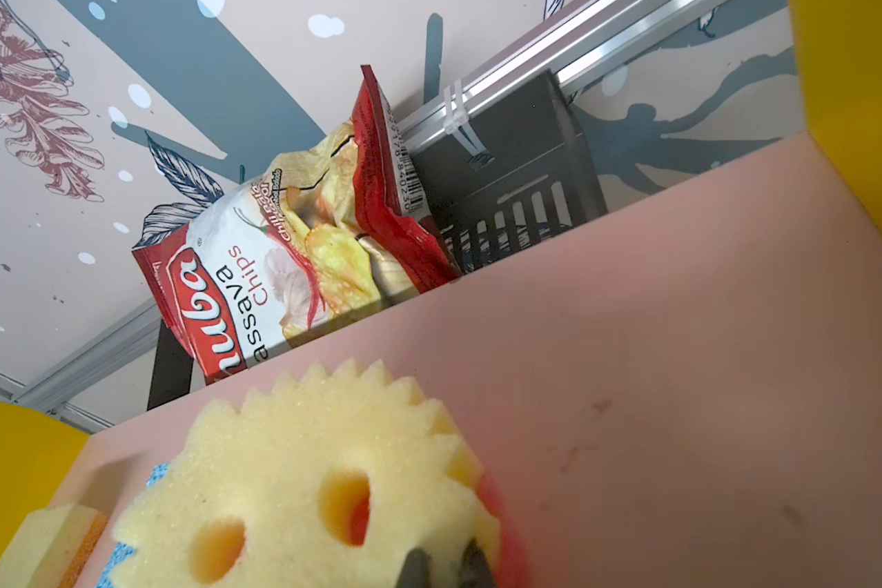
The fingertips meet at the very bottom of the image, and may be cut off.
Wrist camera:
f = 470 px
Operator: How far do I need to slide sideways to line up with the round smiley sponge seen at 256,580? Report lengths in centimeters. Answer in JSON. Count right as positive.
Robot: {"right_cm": -4}
